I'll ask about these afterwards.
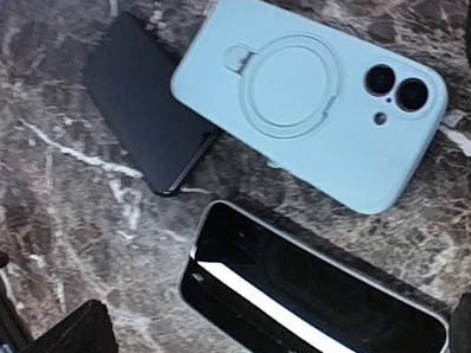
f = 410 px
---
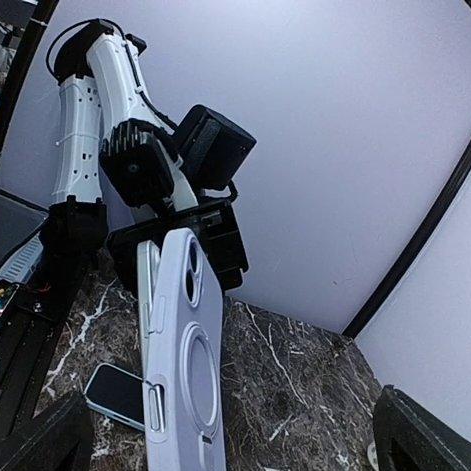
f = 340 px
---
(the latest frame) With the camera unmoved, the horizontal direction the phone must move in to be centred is right.
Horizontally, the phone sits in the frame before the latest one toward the right.
